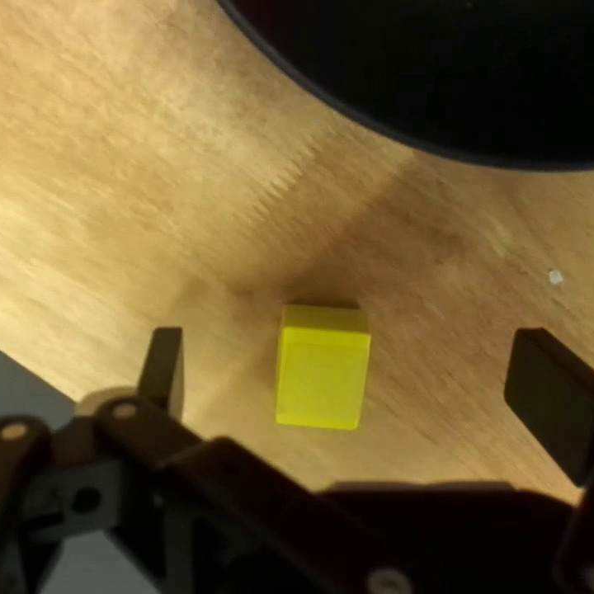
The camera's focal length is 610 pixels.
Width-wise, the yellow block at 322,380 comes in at 3 centimetres.
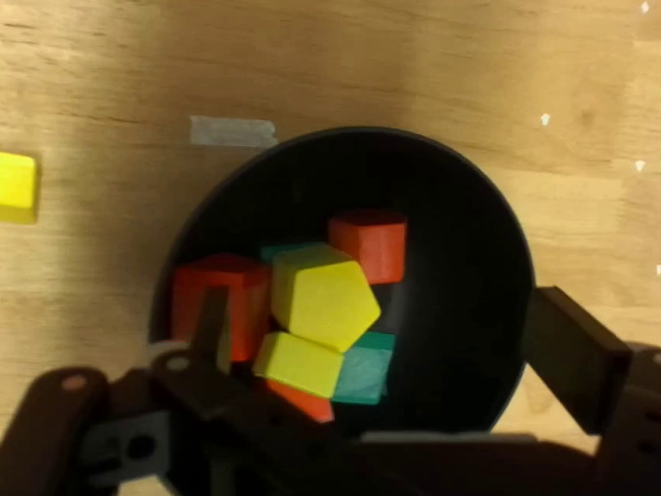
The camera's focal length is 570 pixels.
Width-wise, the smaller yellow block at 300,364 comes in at 2 centimetres.
